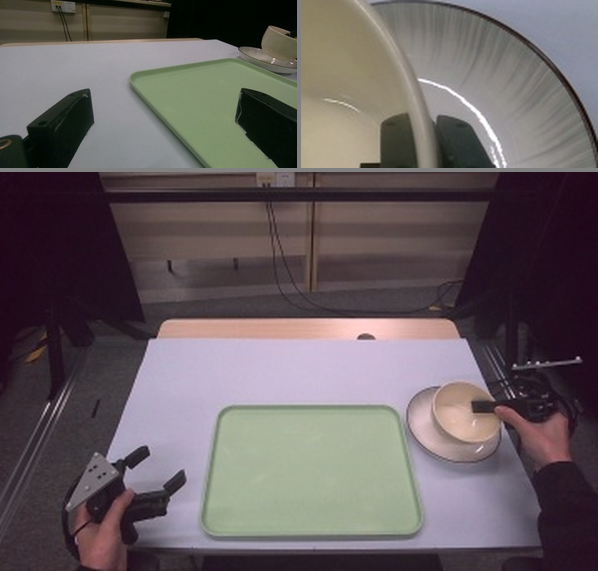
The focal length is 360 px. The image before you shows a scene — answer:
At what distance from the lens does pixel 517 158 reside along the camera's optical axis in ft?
0.53

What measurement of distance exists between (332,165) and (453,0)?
0.410 ft

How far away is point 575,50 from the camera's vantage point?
191 mm

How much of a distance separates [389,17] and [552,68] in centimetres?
8.3

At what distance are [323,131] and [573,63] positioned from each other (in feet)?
0.41

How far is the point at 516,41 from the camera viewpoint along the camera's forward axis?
0.547 feet

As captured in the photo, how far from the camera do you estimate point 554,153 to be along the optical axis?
0.15m

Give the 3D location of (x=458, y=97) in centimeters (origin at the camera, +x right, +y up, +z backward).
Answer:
(0.4, -0.7, -18.0)

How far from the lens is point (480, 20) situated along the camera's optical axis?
6.86 inches

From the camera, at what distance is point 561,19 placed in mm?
200

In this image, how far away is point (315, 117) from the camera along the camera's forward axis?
5.28 inches

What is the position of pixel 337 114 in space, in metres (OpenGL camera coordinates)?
(-0.042, -0.011, -0.132)

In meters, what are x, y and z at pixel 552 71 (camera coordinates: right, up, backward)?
(0.041, 0.005, -0.157)

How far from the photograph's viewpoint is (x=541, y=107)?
159 millimetres

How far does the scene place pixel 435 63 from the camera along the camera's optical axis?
18.6cm
